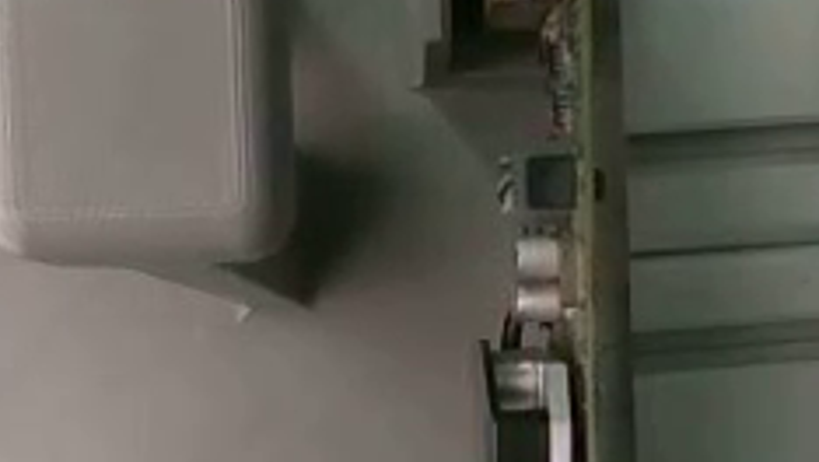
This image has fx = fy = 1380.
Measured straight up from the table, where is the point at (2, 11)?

approximately 142 mm

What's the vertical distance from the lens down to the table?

approximately 274 mm

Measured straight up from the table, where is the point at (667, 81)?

approximately 0 mm

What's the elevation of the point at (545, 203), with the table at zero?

approximately 75 mm

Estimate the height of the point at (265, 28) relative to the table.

approximately 141 mm

